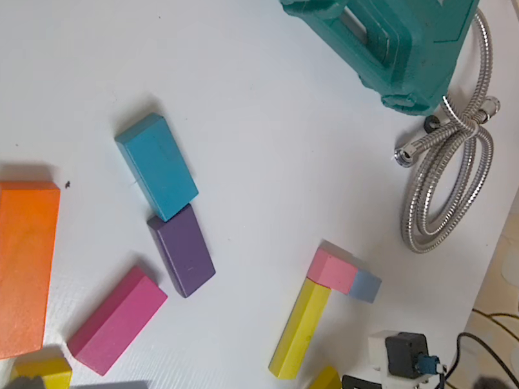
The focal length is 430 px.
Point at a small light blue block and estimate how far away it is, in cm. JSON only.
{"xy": [146, 142], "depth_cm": 25.9}
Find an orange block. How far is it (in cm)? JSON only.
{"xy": [25, 201], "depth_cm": 22.0}
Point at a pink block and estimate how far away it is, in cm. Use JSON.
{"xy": [124, 313], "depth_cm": 27.6}
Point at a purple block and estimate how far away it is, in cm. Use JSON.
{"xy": [180, 239], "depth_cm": 29.5}
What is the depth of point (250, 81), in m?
0.318
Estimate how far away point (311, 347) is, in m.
0.450
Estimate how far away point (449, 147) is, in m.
0.491
